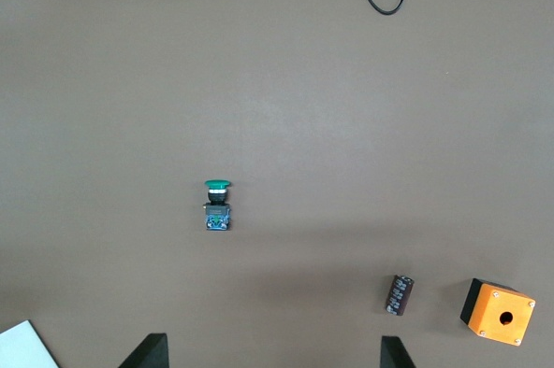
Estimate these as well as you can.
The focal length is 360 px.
[request] Which way and how far, horizontally and vertically, to line the fingers up with the green cap @ (217, 184)?
[reply] You'd go 5in left and 2in up.
[request] Robot self-check: advance 7in in gripper direction; still short of the green cap @ (217, 184)? Return a boolean.
[reply] true
